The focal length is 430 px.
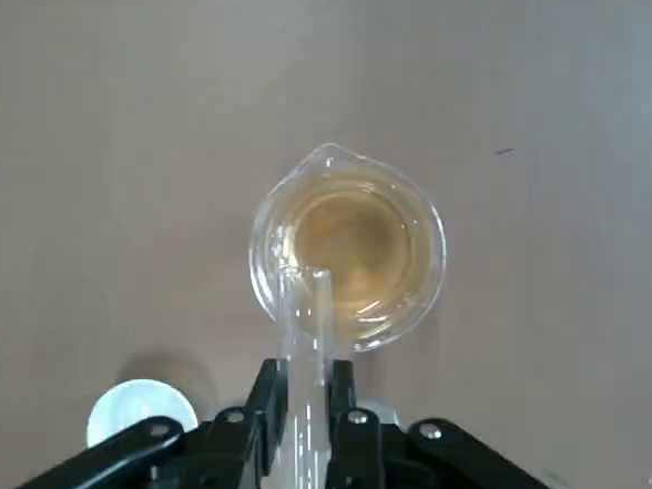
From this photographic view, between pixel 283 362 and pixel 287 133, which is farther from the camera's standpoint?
pixel 287 133

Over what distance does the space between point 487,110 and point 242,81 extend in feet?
0.50

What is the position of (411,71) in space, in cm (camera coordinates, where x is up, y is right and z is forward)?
(10.7, 5.3, 26.4)

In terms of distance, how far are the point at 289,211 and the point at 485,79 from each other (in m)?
0.14

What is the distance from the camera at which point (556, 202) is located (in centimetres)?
26.3

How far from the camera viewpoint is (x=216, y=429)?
0.10m

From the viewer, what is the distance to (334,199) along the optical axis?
0.25m

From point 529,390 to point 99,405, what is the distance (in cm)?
26.1

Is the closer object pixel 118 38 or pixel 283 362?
pixel 283 362

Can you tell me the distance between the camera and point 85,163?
27.3 centimetres

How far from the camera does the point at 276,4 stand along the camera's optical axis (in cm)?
26.6

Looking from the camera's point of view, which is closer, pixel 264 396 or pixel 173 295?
pixel 264 396

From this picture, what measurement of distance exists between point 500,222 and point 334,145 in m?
0.11

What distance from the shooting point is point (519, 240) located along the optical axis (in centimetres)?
26.4

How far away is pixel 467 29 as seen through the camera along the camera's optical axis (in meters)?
0.26

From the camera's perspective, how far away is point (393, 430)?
0.11m

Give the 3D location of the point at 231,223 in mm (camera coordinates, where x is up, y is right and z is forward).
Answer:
(13, -59, 270)
